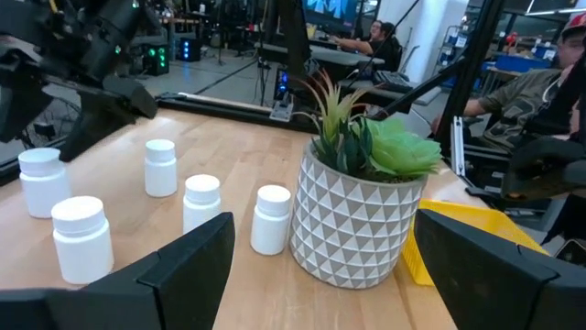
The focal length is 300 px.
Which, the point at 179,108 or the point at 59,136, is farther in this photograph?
the point at 59,136

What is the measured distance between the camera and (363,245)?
0.922 ft

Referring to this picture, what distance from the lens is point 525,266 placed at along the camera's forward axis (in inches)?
2.46

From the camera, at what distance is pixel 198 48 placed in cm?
460.1

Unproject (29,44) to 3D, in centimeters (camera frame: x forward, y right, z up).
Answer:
(29.9, -27.1, 12.6)

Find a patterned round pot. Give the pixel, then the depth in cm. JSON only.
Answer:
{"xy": [352, 228], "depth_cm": 27.5}

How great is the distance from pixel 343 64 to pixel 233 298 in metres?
1.140

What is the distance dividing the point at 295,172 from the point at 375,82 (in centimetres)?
85.9

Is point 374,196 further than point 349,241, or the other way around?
point 349,241

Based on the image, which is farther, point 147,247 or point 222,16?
point 222,16

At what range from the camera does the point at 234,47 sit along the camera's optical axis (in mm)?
4663

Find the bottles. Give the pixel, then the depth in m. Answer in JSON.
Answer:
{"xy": [202, 202], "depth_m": 0.306}

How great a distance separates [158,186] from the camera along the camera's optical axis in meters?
0.396

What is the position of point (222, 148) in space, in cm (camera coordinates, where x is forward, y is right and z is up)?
(58.1, -14.4, 3.8)

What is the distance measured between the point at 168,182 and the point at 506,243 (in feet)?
1.299

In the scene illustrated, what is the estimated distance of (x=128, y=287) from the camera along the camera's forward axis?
5.8cm

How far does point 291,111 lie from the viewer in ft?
2.663

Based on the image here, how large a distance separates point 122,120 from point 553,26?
4.687m

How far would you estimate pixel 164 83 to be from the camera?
385.7cm
